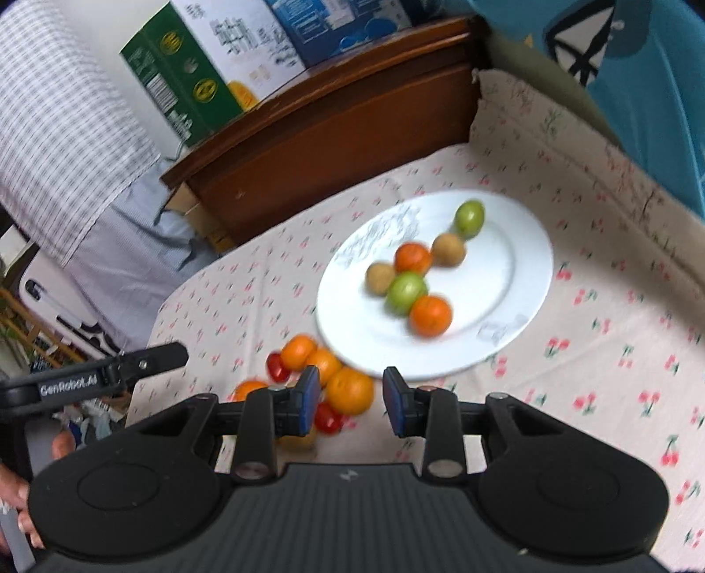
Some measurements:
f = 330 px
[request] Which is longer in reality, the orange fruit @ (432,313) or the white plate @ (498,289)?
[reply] white plate
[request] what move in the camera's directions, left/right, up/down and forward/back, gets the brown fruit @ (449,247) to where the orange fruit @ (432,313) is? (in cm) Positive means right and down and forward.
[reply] (-2.4, 5.0, -3.3)
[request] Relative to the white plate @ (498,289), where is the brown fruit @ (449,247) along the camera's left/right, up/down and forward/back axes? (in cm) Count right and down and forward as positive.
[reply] (-3.2, -3.4, 2.3)
